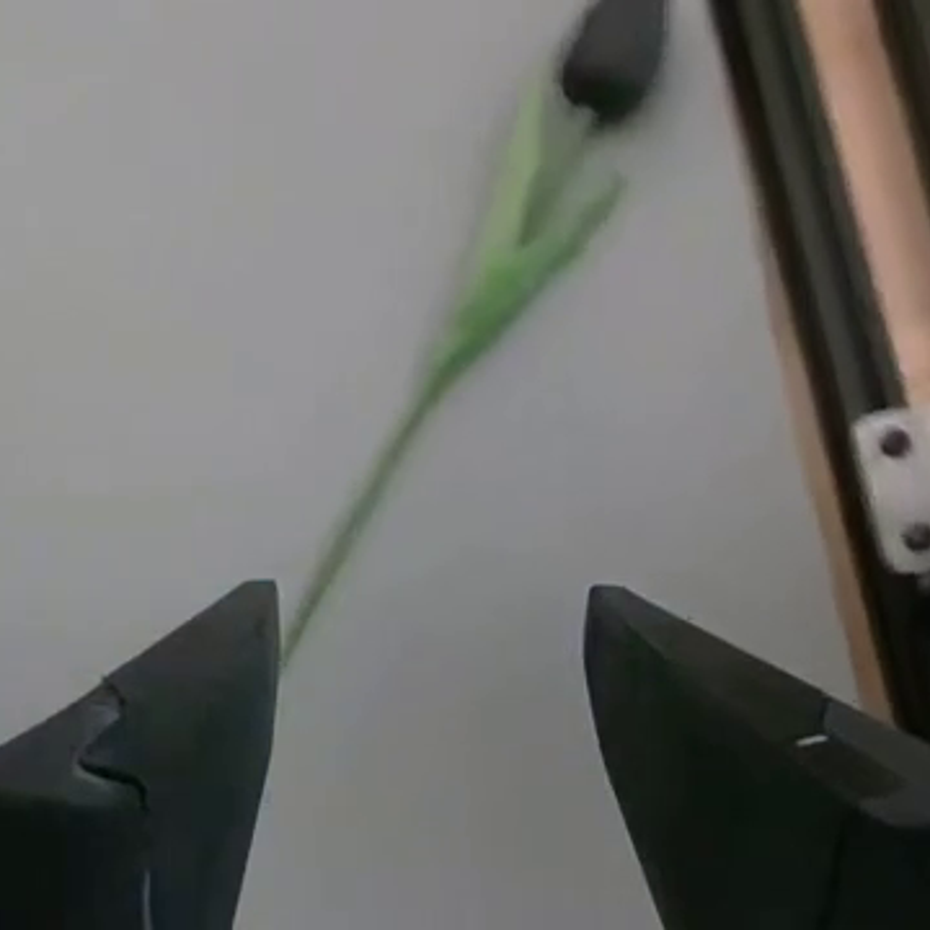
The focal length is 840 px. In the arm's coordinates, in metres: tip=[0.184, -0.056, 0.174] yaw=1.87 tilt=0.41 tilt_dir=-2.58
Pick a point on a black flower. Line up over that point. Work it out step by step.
Black flower: at (616, 50)
Spot straight below the gripper: (452, 542)
Error right in the picture ≈ 0.056 m
Error up in the picture ≈ 0.165 m
Picture right, in the arm's axes = (cos(yaw), sin(yaw)) = (cos(1.87), sin(1.87)) = (-0.295, 0.956)
Picture up, in the arm's axes = (-sin(yaw), cos(yaw)) = (-0.956, -0.295)
Move = error right × picture right + error up × picture up = 0.056 × (-0.295, 0.956) + 0.165 × (-0.956, -0.295) = (-0.174, 0.005) m
New position = tip + move = (0.184, -0.056) + (-0.174, 0.005) = (0.010, -0.051) m
Length of the move = √((-0.174)² + 0.005²) = 0.174 m
Lined up already (within 0.02 m)? 0.174 ≥ 0.02, so no
